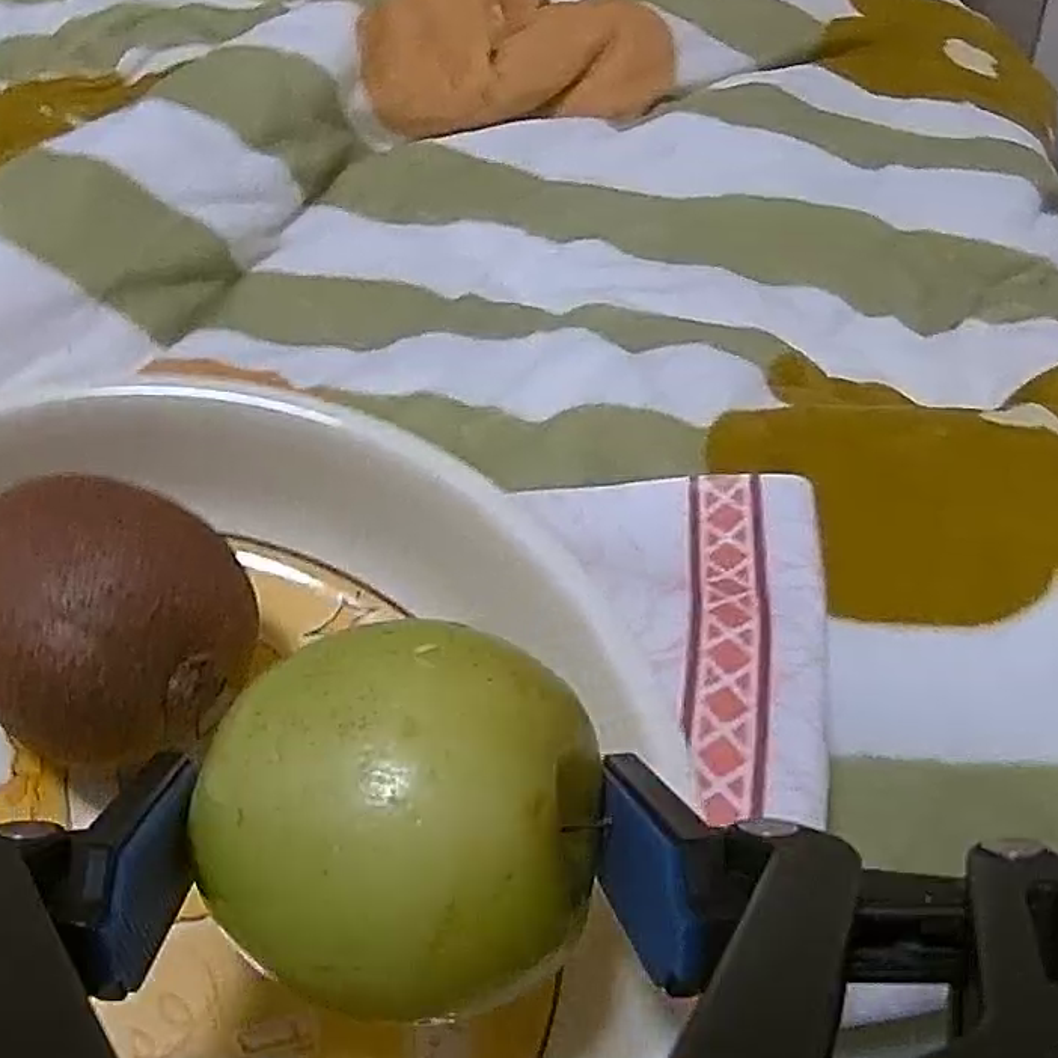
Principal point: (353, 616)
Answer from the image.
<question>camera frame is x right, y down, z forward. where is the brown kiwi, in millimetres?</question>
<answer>-46, 18, 179</answer>
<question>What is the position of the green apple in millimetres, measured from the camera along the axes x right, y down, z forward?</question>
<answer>1, 31, 113</answer>
